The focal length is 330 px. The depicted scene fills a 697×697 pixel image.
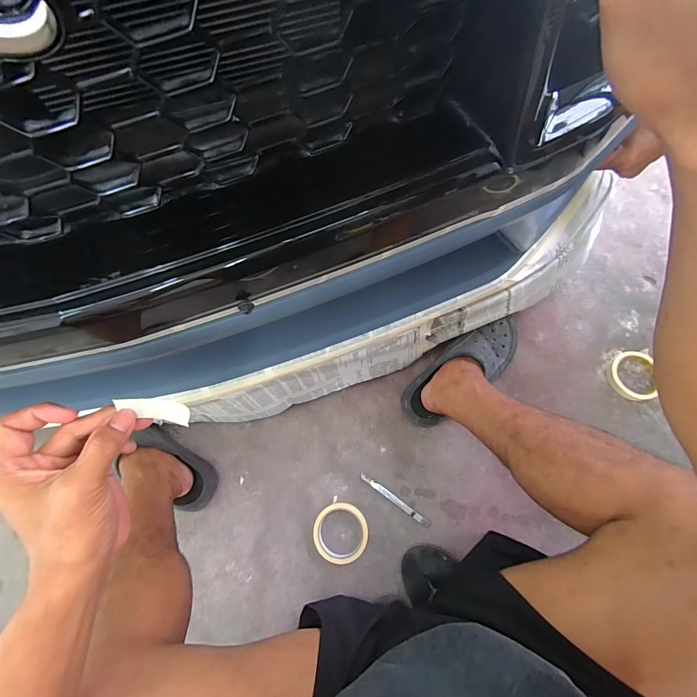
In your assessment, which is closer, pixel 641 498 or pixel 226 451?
pixel 641 498

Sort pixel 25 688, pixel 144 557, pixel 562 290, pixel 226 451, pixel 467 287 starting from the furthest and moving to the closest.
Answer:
1. pixel 562 290
2. pixel 226 451
3. pixel 467 287
4. pixel 144 557
5. pixel 25 688

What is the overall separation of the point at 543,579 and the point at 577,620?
47 mm

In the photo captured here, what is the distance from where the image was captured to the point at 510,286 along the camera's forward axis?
0.555m

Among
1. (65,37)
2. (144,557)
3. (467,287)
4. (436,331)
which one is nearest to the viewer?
(65,37)

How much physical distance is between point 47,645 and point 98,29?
36.4 centimetres

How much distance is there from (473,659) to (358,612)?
230 mm

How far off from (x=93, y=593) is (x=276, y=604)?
0.426 metres

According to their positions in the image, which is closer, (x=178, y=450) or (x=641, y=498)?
(x=641, y=498)

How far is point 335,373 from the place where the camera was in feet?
1.952

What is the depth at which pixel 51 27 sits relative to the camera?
14.1cm

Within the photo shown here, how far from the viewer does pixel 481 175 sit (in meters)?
0.283

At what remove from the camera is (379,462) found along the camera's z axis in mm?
638

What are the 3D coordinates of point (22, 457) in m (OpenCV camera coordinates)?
(-0.231, 0.077, 0.233)

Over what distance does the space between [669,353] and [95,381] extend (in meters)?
0.668

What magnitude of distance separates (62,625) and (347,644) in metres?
0.327

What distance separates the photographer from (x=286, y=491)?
0.633 meters

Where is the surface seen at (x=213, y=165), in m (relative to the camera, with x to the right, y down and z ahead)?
(-0.103, -0.139, 0.251)

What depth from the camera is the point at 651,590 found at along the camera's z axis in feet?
1.010

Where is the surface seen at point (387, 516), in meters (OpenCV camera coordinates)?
(0.072, 0.310, 0.610)

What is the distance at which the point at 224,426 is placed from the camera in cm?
67.1

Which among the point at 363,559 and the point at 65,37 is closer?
the point at 65,37

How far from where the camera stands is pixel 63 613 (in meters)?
0.228
